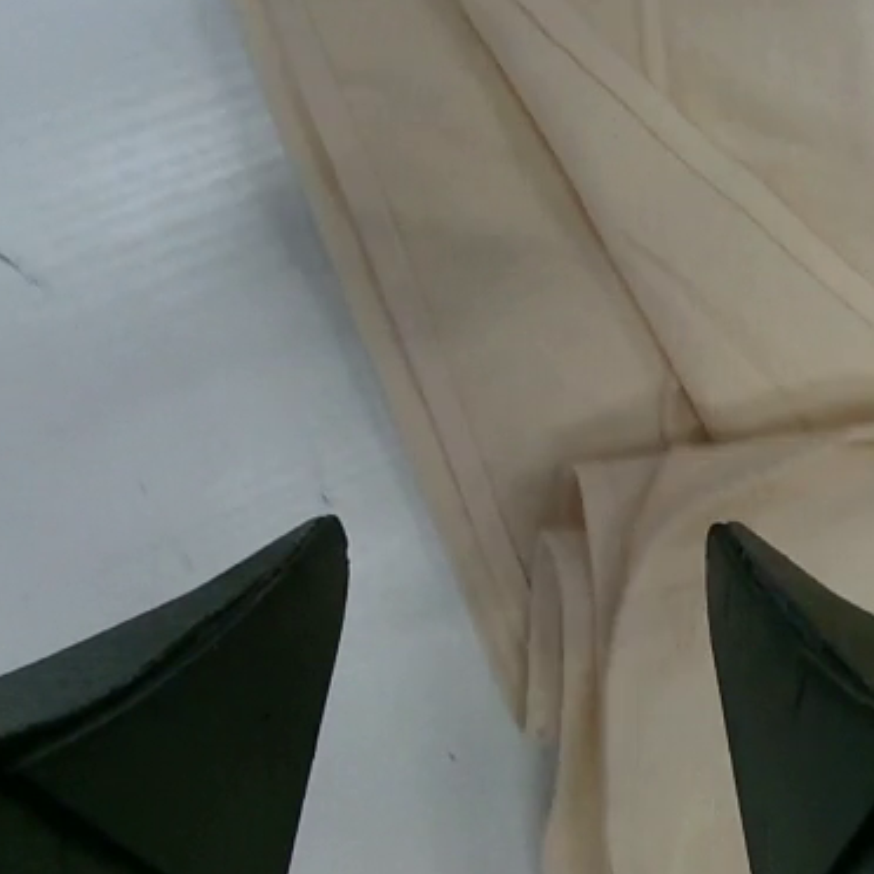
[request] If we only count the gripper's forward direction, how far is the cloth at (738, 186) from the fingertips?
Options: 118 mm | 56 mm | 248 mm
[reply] 118 mm
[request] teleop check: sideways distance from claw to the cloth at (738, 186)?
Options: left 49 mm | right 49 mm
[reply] right 49 mm
